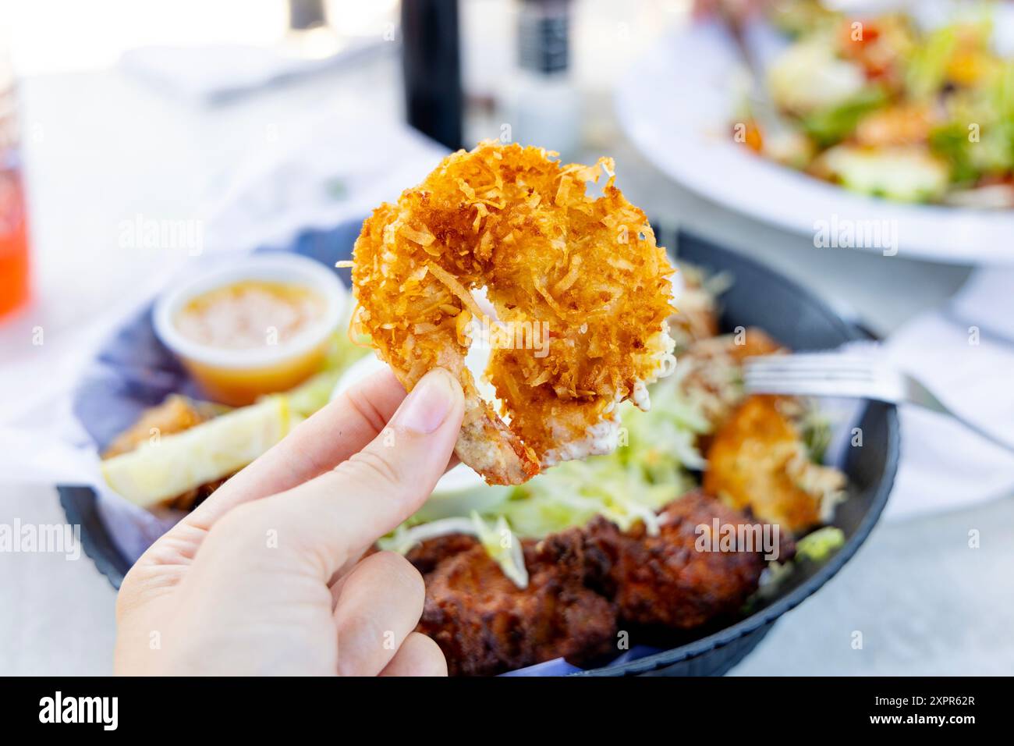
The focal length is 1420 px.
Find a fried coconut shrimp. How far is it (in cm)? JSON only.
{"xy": [534, 293], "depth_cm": 35.8}
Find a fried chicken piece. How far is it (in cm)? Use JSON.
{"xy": [516, 612], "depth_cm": 40.1}
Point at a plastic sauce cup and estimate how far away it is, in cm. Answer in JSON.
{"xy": [253, 360], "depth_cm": 49.4}
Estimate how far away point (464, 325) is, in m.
0.356
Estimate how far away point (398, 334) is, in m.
0.355
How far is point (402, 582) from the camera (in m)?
0.377
